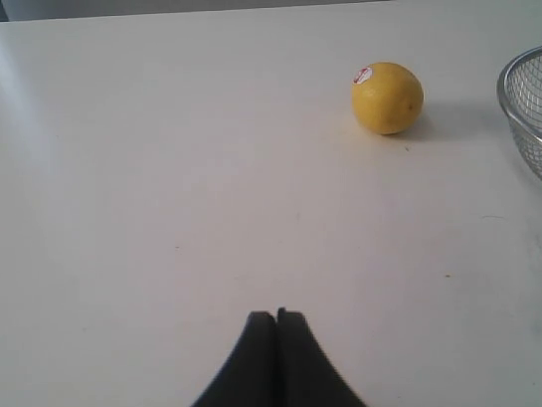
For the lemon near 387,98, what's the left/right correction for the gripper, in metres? Right: 0.090 metres
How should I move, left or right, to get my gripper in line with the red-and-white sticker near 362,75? Right
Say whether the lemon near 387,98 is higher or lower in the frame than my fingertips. Higher
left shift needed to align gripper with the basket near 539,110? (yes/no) No
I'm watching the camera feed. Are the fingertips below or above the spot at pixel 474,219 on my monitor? Below
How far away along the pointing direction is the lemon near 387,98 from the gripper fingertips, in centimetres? ~28.9 centimetres
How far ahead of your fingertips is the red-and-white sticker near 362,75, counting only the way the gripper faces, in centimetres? ~31.3 centimetres
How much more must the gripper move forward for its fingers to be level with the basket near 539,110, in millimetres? ~302 millimetres
